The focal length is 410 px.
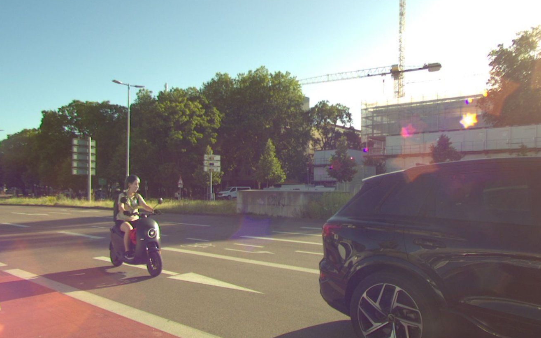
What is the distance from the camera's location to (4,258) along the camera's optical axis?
9.11 m

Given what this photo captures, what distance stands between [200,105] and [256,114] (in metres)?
12.7

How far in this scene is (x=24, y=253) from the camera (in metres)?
9.76

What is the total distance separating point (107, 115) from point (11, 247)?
2818 inches

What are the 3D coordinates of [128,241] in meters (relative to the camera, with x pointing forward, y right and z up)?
(7.14, -2.44, -1.22)

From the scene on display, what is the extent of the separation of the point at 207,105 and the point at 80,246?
62.3m

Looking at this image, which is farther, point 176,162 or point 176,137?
point 176,162

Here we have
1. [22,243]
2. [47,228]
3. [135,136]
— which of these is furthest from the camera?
[135,136]

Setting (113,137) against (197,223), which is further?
(113,137)

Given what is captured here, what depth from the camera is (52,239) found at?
478 inches

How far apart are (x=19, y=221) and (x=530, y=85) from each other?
54.9 m

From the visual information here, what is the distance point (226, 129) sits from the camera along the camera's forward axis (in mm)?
70597

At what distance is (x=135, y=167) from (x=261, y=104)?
28.8 meters

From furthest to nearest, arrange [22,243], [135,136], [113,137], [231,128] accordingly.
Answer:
[113,137]
[231,128]
[135,136]
[22,243]

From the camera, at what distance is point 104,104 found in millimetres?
78723

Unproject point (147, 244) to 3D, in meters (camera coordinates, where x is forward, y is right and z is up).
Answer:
(7.21, -2.14, -1.28)

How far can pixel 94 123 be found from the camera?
76190 millimetres

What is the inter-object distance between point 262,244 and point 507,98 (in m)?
55.3

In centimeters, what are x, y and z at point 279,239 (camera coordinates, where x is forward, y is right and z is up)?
(1120, 23, -188)

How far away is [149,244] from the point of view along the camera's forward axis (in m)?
7.29

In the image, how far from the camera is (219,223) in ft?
53.5

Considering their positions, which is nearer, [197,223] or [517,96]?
[197,223]

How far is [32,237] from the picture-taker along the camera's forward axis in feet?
42.9
